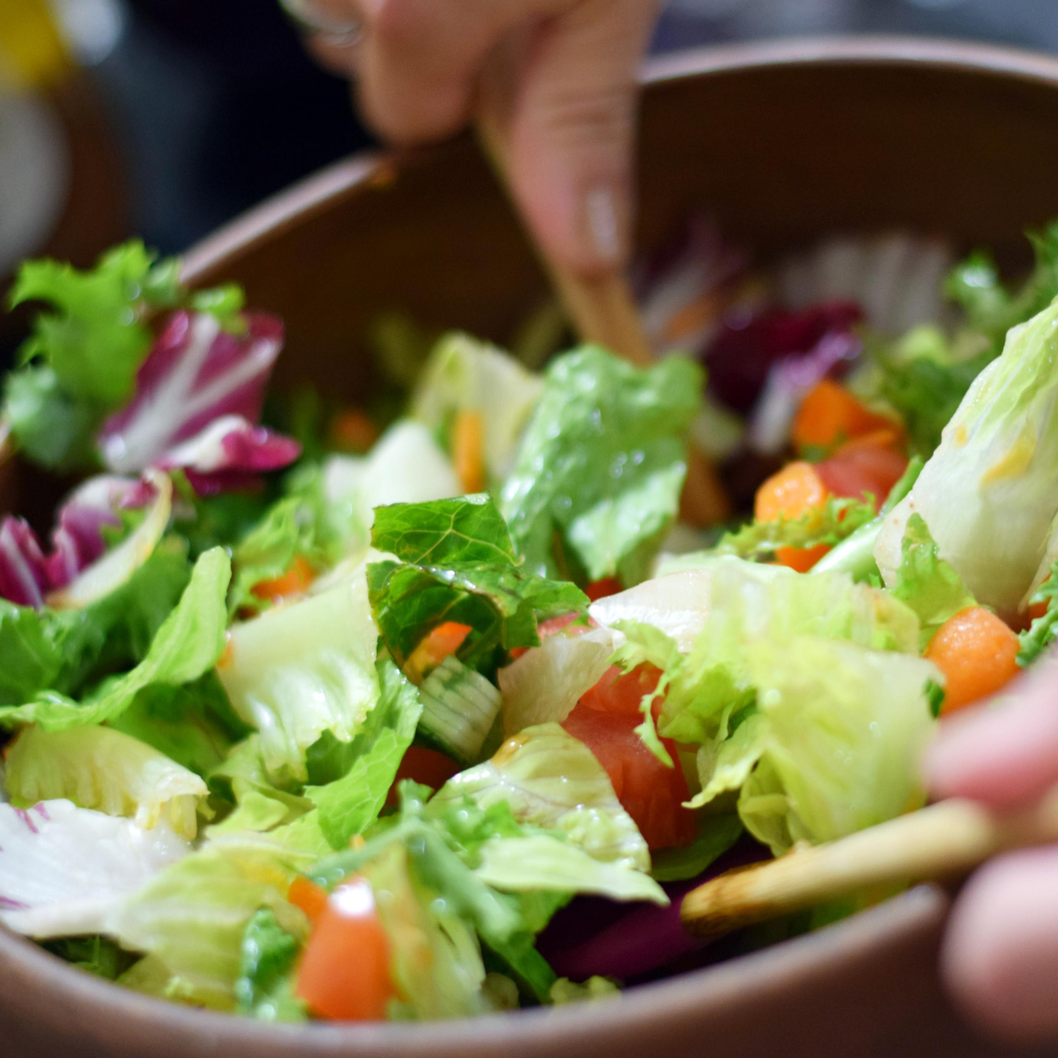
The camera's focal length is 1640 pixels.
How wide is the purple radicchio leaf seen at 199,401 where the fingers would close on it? Around 4.3 centimetres.
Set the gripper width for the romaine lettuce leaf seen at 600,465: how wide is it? Around 4.1 centimetres.
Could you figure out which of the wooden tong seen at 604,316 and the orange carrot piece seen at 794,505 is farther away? The wooden tong.
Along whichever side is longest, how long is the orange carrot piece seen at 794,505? Around 2.5 centimetres.
